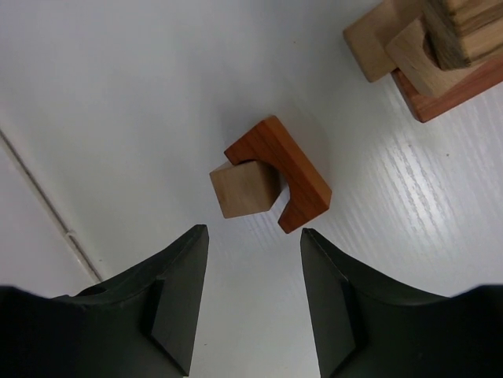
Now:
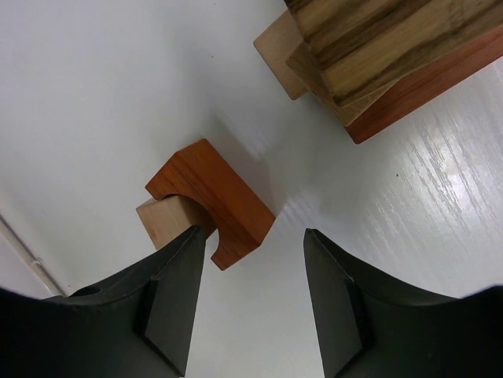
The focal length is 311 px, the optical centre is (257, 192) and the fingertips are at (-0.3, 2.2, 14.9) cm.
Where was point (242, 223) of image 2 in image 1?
[314, 188]
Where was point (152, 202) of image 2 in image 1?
[228, 167]
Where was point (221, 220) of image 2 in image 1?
[295, 184]
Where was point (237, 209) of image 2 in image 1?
[309, 176]
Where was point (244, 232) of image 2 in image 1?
[316, 196]
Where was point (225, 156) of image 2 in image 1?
[292, 132]
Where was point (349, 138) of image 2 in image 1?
[411, 119]
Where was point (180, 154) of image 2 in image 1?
[266, 123]
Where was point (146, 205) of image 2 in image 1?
[221, 170]
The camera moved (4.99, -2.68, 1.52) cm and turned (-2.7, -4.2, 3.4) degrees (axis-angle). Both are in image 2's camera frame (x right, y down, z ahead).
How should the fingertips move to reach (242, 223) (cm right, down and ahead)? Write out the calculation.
Match in image 1: (314, 188)
Lens distortion: small
Without the rotation = (314, 188) rotated by (2.7, 4.2, -3.4) degrees = (337, 169)
Shift in x = 337 - 242 = 95 px
Pixels from centre = 337 - 257 = 80 px
Depth = (focal length * move right - pixels from centre * move ahead) / shift = (311 * 4.99 - 80 * 1.52) / 95 = (1551.89 - 121.6) / 95 = 1430.29 / 95 = 15.1 cm
Right of the camera = (x - centre x) * depth / focal length = (242 - 257) * 15.1 / 311 = -0.7 cm
Down from the camera = (y - centre y) * depth / focal length = (223 - 192) * 15.1 / 311 = 1.5 cm
From the fingertips = (right, down, depth) - fingertips = (-0.7, 1.5, 15.1) - (-0.3, 2.2, 14.9) = (-0.4, -0.7, 0.2) cm
Between the fingers? maybe
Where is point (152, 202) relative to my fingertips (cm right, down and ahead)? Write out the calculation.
Match in image 1: (228, 167)
Lens distortion: small
Without the rotation = (228, 167) rotated by (2.7, 4.2, -3.4) degrees = (249, 153)
Shift in x = 249 - 152 = 97 px
Pixels from centre = 249 - 257 = -8 px
Depth = (focal length * move right - pixels from centre * move ahead) / shift = (311 * 4.99 - (-8) * 1.52) / 97 = (1551.89 - (-12.16)) / 97 = 1564.05 / 97 = 16.1 cm
Right of the camera = (x - centre x) * depth / focal length = (152 - 257) * 16.1 / 311 = -5.4 cm
Down from the camera = (y - centre y) * depth / focal length = (202 - 192) * 16.1 / 311 = 0.5 cm
From the fingertips = (right, down, depth) - fingertips = (-5.4, 0.5, 16.1) - (-0.3, 2.2, 14.9) = (-5.1, -1.7, 1.2) cm
Between the fingers? no
